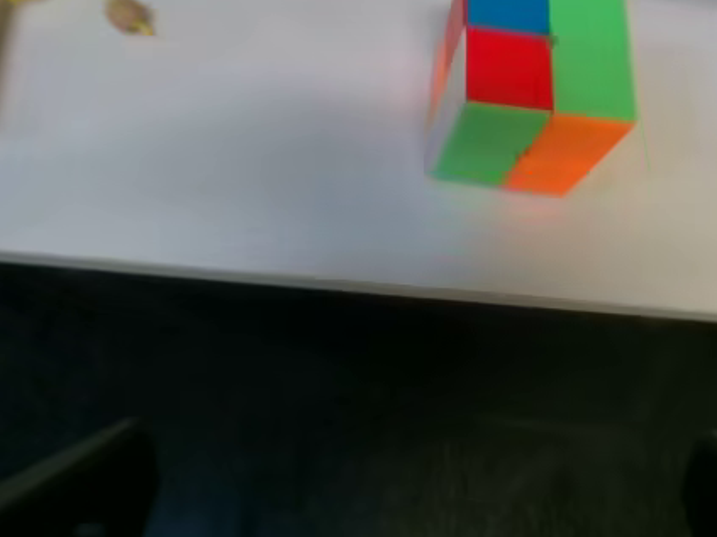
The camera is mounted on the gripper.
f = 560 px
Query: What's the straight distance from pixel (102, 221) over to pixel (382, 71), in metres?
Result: 0.106m
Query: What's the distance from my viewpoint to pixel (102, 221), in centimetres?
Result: 18.1cm
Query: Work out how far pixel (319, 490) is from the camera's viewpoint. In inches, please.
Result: 9.6in
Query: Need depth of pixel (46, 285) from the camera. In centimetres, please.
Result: 26.4cm
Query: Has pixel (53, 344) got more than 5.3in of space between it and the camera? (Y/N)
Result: Y
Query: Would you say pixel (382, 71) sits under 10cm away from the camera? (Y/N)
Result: N
